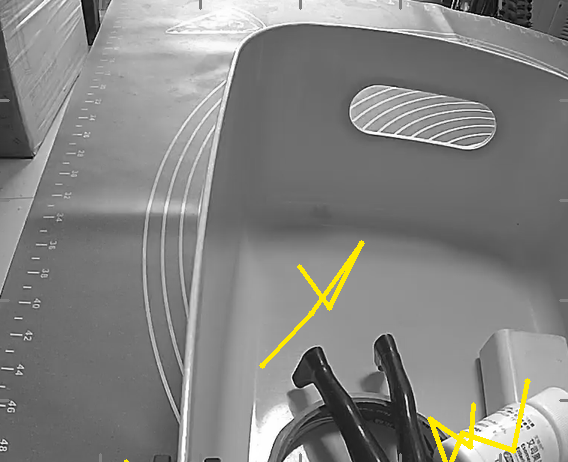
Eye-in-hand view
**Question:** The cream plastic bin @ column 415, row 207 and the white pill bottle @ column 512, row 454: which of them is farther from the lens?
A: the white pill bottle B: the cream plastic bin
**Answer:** B: the cream plastic bin

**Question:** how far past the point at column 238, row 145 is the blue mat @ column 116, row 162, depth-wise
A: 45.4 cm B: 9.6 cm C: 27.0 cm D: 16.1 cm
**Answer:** B: 9.6 cm

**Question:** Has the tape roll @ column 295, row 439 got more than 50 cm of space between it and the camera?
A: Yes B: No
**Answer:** B: No

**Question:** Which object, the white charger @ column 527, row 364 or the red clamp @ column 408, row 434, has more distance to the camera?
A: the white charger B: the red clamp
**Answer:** A: the white charger

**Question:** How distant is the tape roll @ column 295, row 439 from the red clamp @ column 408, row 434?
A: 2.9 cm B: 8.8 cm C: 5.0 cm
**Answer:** C: 5.0 cm

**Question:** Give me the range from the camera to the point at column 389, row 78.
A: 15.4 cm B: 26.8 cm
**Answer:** B: 26.8 cm

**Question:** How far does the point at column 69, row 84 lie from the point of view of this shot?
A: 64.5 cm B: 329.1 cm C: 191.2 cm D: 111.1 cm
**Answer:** D: 111.1 cm

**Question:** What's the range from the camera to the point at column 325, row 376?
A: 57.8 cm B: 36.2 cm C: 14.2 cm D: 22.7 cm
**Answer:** D: 22.7 cm

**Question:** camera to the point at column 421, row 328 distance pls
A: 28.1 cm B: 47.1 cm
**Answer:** A: 28.1 cm

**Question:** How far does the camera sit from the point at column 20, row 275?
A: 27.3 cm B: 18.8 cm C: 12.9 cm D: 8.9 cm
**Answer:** A: 27.3 cm

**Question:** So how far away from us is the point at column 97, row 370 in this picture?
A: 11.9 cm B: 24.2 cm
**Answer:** B: 24.2 cm

